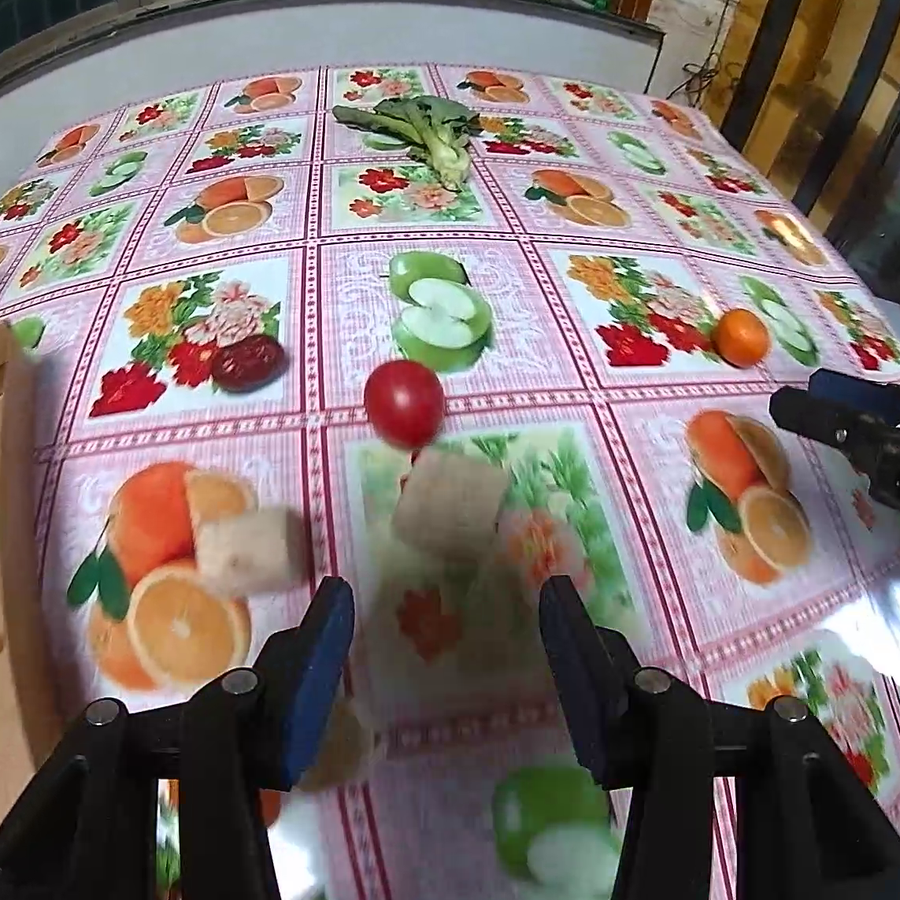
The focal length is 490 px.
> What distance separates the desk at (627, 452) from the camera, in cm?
19.5 cm
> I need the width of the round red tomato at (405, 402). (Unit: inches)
1.2 in
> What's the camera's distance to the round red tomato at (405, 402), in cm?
16.9 cm
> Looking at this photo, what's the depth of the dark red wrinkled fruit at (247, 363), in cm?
17.9 cm
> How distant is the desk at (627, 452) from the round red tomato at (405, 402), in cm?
9.7 cm
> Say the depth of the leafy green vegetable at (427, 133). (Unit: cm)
29.4 cm
